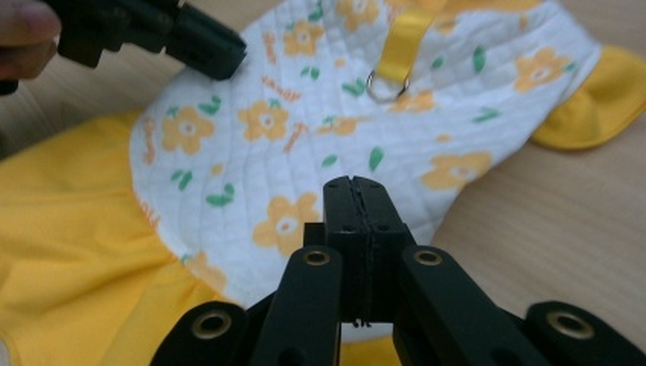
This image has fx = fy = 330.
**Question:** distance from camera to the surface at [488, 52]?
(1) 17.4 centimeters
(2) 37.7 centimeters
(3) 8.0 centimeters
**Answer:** (1) 17.4 centimeters

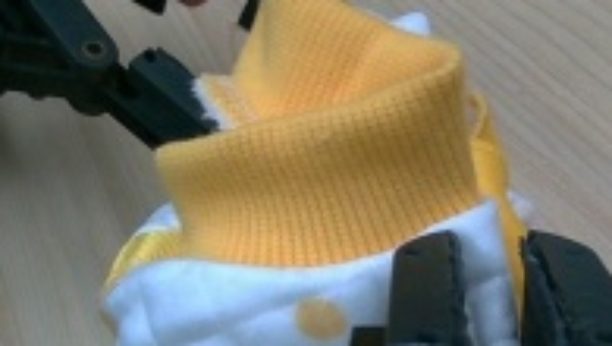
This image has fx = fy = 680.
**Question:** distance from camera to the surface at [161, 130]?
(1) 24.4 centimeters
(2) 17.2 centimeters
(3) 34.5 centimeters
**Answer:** (2) 17.2 centimeters

